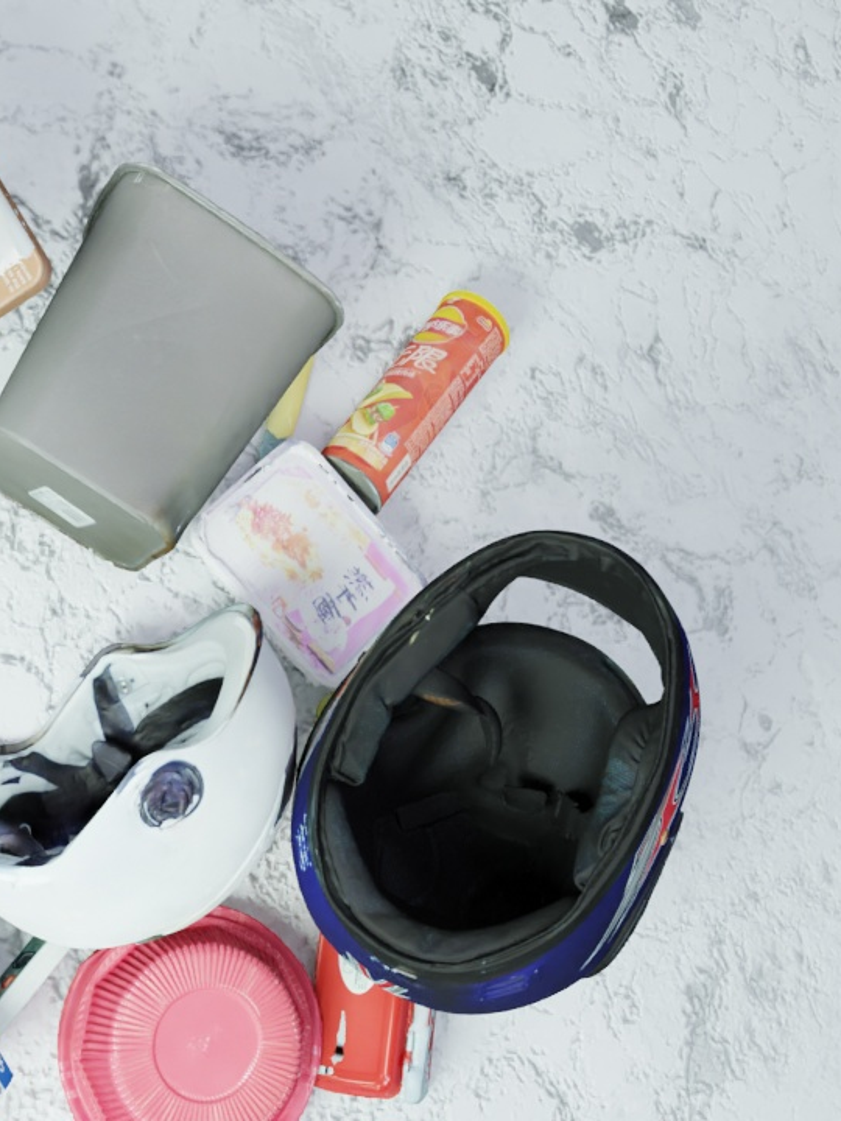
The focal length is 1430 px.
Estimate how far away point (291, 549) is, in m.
1.096
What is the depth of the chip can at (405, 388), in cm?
120.2
